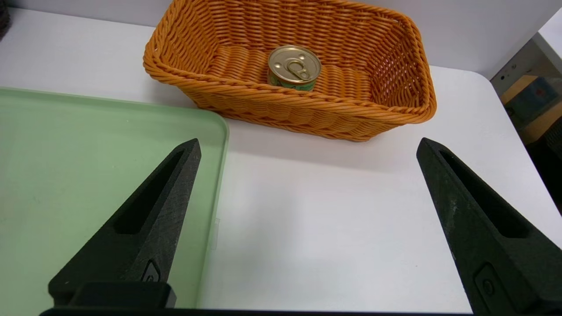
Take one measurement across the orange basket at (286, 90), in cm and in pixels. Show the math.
Actual size ≈ 29.6 cm
Opposite edges: (153, 34), (433, 87)
Apparent size = √((433 - 153)² + (87 - 34)²) = 285 px
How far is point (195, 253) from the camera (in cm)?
26.2
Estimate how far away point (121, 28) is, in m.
0.425
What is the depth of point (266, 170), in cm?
32.1
